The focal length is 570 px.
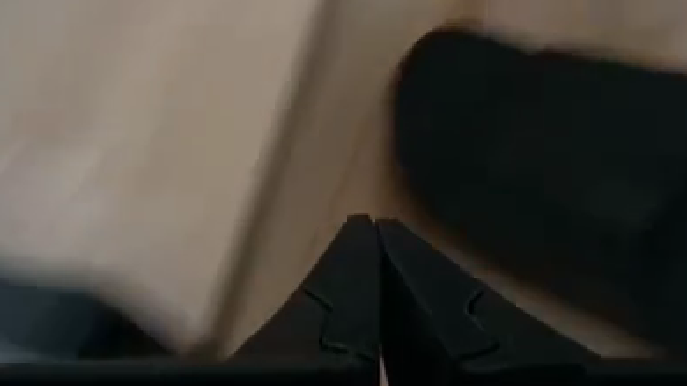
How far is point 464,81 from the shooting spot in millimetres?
260

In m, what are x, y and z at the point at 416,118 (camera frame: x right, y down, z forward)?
(0.033, -0.034, 0.260)

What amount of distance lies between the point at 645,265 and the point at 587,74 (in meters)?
0.077

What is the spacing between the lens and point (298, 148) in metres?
0.306

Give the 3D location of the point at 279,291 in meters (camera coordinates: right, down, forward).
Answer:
(-0.030, 0.045, 0.266)

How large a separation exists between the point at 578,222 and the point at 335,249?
0.122 meters

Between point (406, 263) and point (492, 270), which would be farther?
point (492, 270)

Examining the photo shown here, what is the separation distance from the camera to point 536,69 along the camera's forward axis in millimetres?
244

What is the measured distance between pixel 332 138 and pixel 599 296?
0.154m

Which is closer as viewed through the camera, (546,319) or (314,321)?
(314,321)

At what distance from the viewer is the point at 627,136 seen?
199 mm

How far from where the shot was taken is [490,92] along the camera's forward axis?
9.68 inches

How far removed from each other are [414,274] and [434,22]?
0.918 feet

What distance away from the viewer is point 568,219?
0.189 metres

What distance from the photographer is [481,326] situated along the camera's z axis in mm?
67

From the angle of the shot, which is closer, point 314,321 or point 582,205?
point 314,321

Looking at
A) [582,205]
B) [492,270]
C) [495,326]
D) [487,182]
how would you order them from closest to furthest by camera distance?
[495,326] → [582,205] → [487,182] → [492,270]

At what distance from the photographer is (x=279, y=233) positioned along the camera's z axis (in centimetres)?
28.2

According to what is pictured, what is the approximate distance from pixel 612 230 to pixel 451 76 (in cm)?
11.2

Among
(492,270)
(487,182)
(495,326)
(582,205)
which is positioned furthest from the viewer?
(492,270)

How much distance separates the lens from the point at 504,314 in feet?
0.229

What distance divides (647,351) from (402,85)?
148 millimetres

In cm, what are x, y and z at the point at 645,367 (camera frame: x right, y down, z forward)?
(1.9, 1.1, 3.7)
